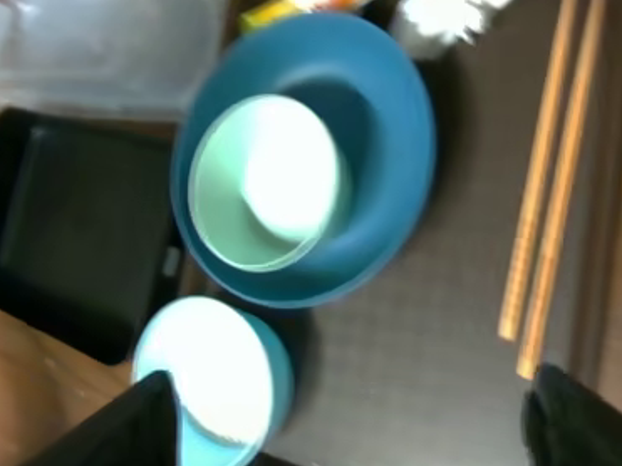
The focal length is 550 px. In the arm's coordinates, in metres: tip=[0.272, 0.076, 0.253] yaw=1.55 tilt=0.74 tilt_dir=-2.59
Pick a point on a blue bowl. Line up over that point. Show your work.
Blue bowl: at (324, 59)
Spot straight below the gripper: (538, 345)
Offset right in the picture ≈ -0.133 m
Offset up in the picture ≈ 0.197 m
Picture right, in the arm's axes = (cos(yaw), sin(yaw)) = (cos(1.55), sin(1.55)) = (0.021, 1.000)
Picture up, in the arm's axes = (-sin(yaw), cos(yaw)) = (-1.000, 0.021)
Move = offset right × picture right + offset up × picture up = -0.133 × (0.021, 1.000) + 0.197 × (-1.000, 0.021) = (-0.200, -0.129) m
Target = tip + move = (0.272, 0.076) + (-0.200, -0.129) = (0.072, -0.053) m
Length of the move = √((-0.200)² + (-0.129)²) = 0.238 m
Already lined up (within 0.02 m)? 0.238 ≥ 0.02, so no
